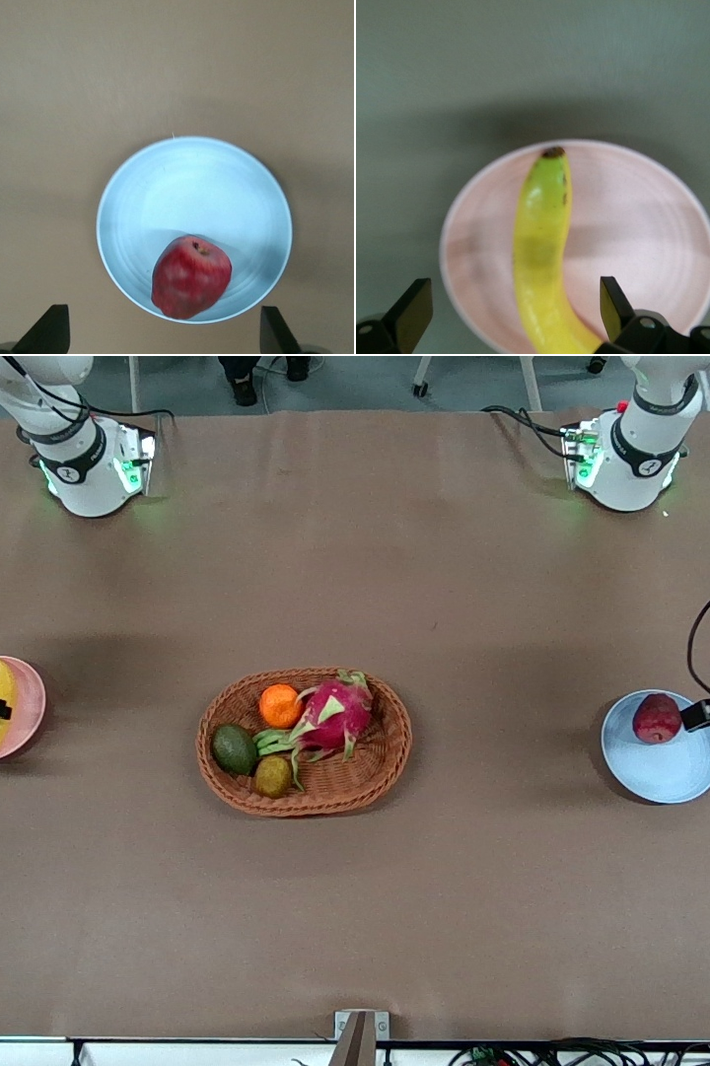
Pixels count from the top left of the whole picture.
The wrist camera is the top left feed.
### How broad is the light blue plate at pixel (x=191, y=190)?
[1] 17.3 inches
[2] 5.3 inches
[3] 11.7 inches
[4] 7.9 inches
4

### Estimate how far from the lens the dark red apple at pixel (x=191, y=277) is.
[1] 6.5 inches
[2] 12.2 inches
2

